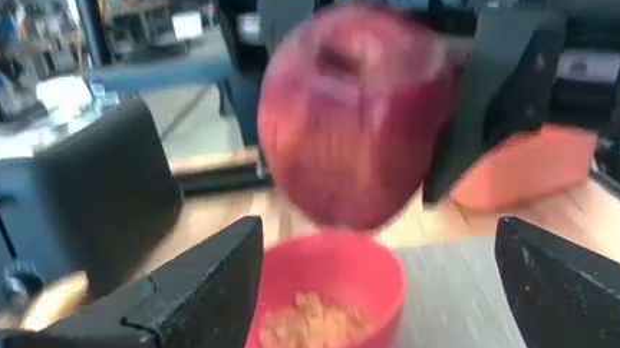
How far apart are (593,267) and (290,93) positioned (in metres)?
0.09

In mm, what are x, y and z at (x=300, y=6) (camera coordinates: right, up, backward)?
(-4, 71, -195)

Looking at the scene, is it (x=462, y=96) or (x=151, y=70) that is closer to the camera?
(x=462, y=96)

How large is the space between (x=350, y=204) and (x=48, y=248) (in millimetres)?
420

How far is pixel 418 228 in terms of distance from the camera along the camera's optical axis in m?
0.54

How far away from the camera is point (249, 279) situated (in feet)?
0.31

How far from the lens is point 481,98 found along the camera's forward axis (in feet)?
0.52

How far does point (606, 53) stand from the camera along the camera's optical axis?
6.47 inches

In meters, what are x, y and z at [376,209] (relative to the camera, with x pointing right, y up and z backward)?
(0.020, -0.011, -0.142)

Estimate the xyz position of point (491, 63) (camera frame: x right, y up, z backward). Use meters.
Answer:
(0.065, 0.040, -0.161)

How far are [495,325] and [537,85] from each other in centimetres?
27.6

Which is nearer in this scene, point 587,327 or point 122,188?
point 587,327

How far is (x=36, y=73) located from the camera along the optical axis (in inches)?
168.96

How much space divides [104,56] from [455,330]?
104.8 cm

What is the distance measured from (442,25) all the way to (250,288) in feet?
0.48

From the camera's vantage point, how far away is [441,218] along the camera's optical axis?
1.802ft

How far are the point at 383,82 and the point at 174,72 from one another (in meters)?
0.99

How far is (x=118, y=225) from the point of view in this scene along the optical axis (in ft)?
1.73

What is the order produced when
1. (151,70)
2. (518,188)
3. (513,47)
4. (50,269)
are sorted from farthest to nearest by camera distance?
(151,70)
(518,188)
(50,269)
(513,47)

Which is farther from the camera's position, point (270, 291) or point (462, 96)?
point (270, 291)

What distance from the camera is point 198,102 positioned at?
13.264ft

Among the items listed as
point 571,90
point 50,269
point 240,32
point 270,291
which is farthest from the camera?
point 50,269

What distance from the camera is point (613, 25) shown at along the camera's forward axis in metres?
0.16
